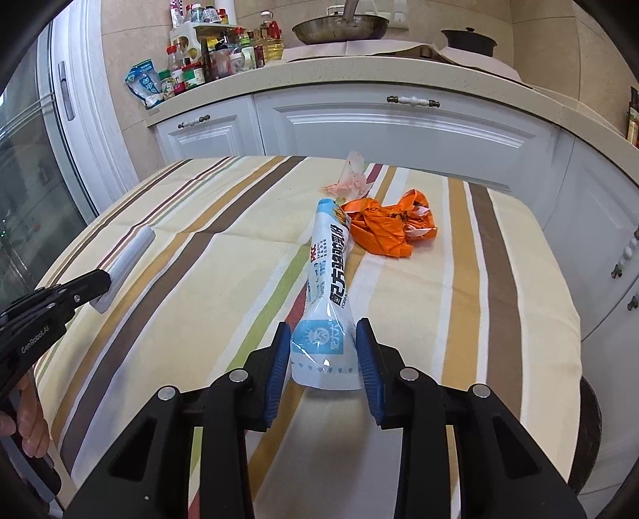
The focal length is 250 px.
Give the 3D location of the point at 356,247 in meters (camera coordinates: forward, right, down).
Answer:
(0.209, 0.029, -0.018)

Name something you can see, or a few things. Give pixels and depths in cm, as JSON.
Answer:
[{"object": "crumpled orange plastic bag", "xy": [389, 228], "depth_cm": 18.2}, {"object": "long white-and-blue printed plastic packet", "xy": [328, 272], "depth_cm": 13.7}]

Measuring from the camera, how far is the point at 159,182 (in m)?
0.417

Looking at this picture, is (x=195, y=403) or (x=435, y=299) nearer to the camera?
(x=195, y=403)

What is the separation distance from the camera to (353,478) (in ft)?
0.295

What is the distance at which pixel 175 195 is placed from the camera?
349 mm

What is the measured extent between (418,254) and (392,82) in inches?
17.58

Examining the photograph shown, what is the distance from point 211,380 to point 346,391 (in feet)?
0.282

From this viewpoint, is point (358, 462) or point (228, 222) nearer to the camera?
point (358, 462)

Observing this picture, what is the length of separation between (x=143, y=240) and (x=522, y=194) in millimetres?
799

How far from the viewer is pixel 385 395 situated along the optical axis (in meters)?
0.071

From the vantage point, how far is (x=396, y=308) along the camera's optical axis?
0.162m

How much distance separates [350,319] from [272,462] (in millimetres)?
91

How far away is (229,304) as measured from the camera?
177mm

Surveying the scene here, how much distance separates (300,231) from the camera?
0.233 metres

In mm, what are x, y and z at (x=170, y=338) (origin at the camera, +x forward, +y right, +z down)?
(158, -117, 54)

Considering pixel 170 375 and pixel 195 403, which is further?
pixel 170 375

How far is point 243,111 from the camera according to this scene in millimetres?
519
